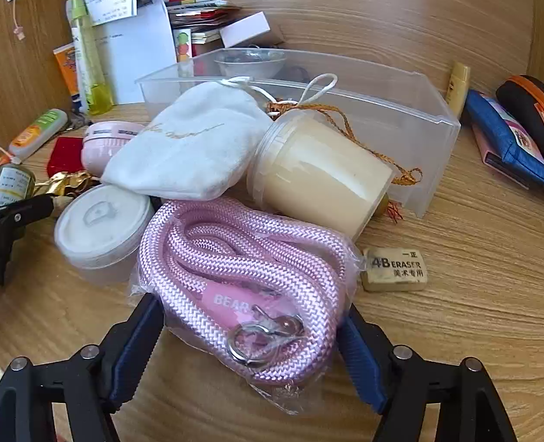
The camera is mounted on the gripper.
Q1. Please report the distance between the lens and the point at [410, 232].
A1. 17.0 cm

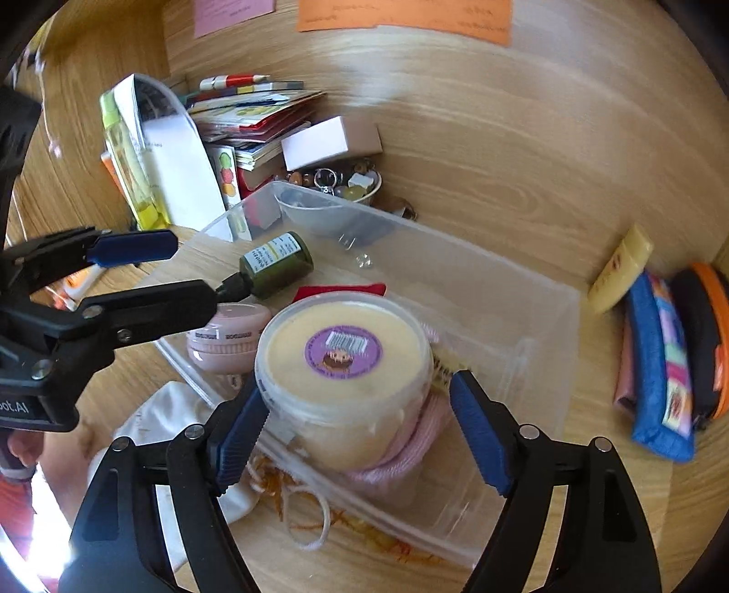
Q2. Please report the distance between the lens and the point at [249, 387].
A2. 9.4 cm

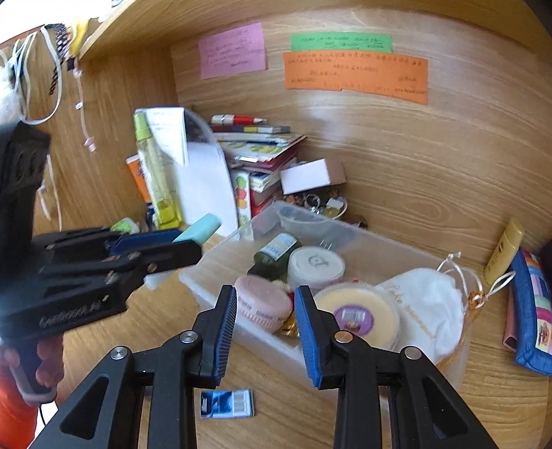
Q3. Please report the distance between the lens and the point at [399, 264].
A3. 23.1 cm

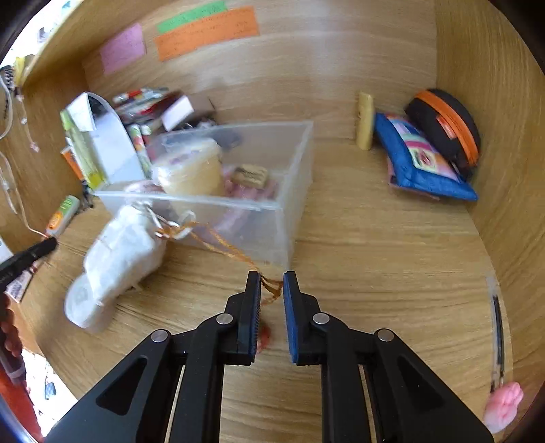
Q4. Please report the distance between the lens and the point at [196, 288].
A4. 18.3 cm

